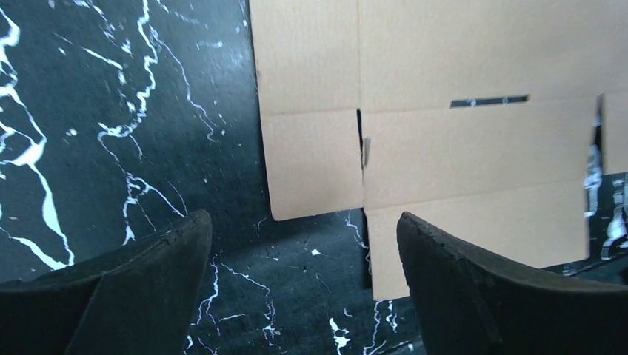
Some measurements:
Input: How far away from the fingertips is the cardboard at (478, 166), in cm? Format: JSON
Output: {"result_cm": 13.8}
